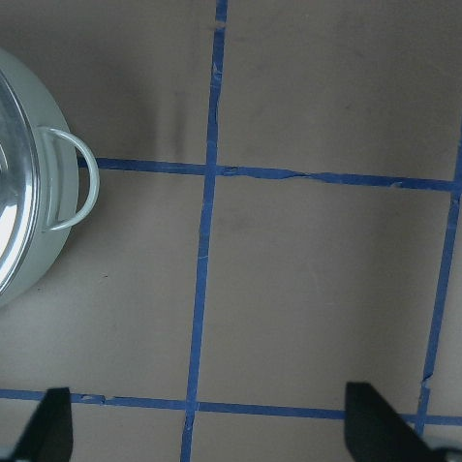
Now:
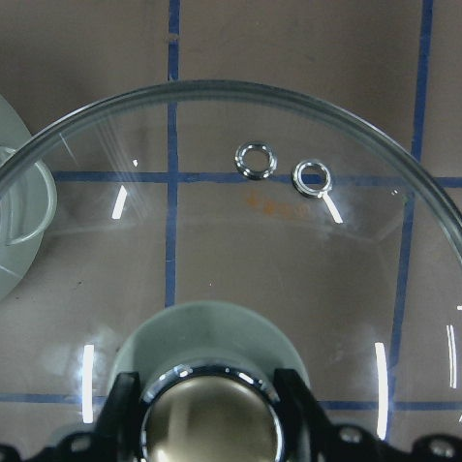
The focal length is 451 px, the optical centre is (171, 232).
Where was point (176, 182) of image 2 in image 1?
[214, 175]
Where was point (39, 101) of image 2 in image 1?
[74, 84]
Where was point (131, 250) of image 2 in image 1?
[162, 246]
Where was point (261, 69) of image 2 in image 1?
[308, 63]
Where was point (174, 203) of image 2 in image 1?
[211, 199]
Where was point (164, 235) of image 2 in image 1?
[198, 232]
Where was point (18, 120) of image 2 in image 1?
[53, 103]
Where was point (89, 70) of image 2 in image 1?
[129, 54]
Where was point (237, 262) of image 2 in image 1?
[273, 263]
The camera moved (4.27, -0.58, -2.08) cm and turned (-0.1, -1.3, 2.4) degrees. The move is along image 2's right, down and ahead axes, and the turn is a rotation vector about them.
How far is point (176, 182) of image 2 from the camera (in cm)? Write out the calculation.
Match in image 1: (214, 175)
Lens distortion: small
Without the rotation = (214, 175) rotated by (0.1, 1.3, -2.4) degrees = (222, 172)
Parallax in x = 222 - 176 = 46 px
Pixels from centre = 222 - 171 = 51 px
Depth = (focal length * move right - pixels from centre * move ahead) / parallax = (451 * 4.27 - 51 * (-2.08)) / 46 = (1925.77 - (-106.08)) / 46 = 2031.85 / 46 = 44.2 cm
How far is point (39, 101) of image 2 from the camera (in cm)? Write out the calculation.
Match in image 1: (74, 84)
Lens distortion: small
Without the rotation = (74, 84) rotated by (0.1, 1.3, -2.4) degrees = (79, 88)
Parallax in x = 79 - 39 = 40 px
Pixels from centre = 79 - 171 = -92 px
Depth = (focal length * move right - pixels from centre * move ahead) / parallax = (451 * 4.27 - (-92) * (-2.08)) / 40 = (1925.77 - 191.36) / 40 = 1734.41 / 40 = 43.4 cm
